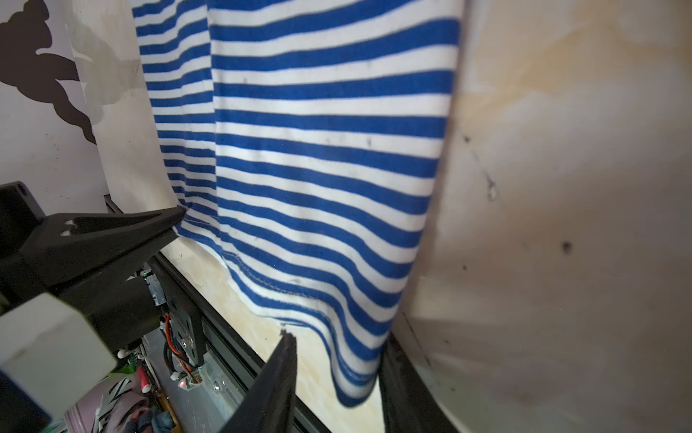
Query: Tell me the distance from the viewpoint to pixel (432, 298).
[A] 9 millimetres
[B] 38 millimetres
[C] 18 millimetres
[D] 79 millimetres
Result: D
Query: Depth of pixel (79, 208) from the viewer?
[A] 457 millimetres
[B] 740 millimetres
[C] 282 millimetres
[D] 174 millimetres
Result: A
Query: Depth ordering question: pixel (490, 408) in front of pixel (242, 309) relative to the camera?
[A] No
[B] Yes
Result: B
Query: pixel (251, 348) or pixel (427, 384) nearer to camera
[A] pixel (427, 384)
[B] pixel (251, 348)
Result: A
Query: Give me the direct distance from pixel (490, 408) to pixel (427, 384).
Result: 20 millimetres
